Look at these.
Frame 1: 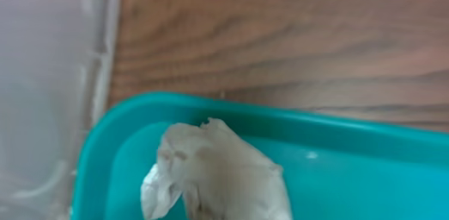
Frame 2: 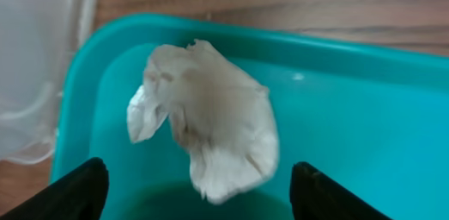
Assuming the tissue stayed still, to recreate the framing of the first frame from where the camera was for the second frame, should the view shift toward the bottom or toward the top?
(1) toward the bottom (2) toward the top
(2) toward the top
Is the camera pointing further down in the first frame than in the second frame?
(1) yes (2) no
(2) no
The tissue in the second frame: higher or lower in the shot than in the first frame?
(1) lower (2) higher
(2) higher
